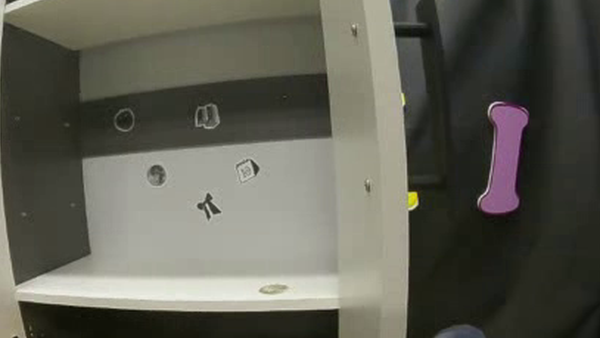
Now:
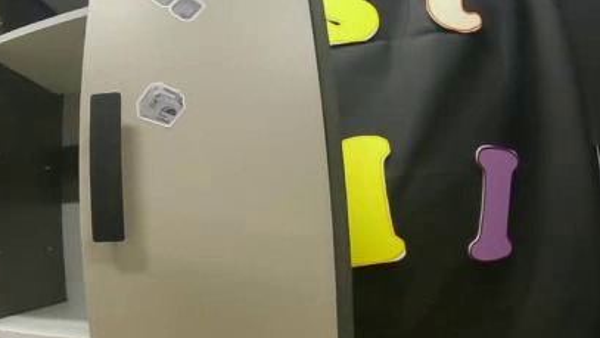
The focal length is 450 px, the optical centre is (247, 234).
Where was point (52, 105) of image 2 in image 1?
[69, 61]
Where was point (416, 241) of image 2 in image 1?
[428, 192]
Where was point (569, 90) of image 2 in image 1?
[581, 53]
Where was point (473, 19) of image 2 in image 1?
out of view
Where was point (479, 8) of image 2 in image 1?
out of view
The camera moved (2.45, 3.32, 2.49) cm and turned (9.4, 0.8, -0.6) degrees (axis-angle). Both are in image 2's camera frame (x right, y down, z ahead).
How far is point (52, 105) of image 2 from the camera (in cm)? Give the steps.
Match in image 1: (69, 61)
Lens distortion: too large to triangulate
Depth ≈ 78.0 cm
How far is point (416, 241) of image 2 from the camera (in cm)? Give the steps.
Match in image 1: (428, 192)
Lens distortion: too large to triangulate
Depth ≈ 87.1 cm
